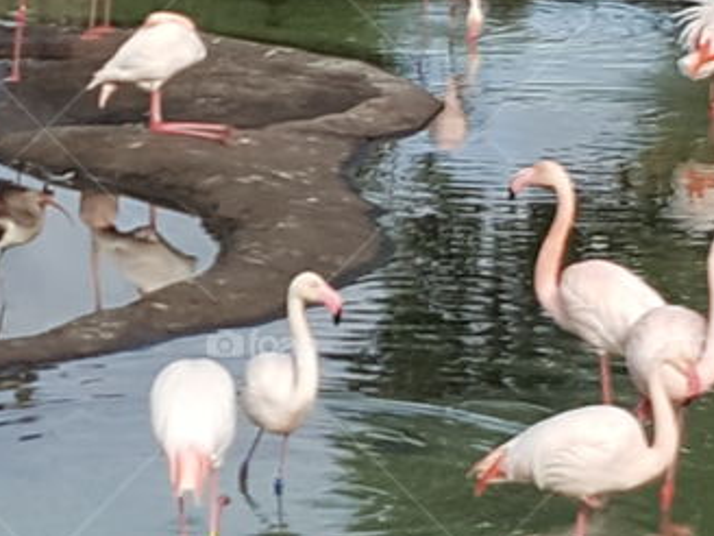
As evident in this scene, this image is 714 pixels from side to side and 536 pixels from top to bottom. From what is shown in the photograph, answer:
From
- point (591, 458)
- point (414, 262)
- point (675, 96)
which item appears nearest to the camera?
point (591, 458)

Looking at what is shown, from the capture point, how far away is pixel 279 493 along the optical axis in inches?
260

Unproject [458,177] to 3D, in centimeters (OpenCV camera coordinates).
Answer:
(41, -37, 1023)

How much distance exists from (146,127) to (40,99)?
1019 mm

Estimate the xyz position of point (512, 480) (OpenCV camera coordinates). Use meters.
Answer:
(0.39, 0.53, 6.22)

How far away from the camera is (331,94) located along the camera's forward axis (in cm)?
1156

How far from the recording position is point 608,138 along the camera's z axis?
10948mm

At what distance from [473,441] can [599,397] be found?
1.94 feet

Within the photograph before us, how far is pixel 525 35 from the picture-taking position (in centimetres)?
1334

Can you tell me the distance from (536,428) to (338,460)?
0.90 meters

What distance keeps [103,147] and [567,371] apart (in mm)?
3239

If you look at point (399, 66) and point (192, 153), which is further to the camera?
point (399, 66)

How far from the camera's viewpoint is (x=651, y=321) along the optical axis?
21.9 feet

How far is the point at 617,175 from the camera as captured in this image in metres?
10.3

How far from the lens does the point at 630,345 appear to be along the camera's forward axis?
265 inches

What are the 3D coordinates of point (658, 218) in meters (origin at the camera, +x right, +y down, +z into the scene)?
(1.16, -0.19, 9.61)

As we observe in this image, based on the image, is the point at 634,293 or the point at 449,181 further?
the point at 449,181

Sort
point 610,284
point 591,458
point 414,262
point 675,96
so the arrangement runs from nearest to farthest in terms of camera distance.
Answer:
1. point 591,458
2. point 610,284
3. point 414,262
4. point 675,96

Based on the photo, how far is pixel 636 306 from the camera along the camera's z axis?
704 cm

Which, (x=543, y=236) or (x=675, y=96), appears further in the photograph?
(x=675, y=96)

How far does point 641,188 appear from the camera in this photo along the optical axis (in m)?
10.1

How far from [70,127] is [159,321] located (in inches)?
114

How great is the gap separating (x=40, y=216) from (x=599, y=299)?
3.16 metres
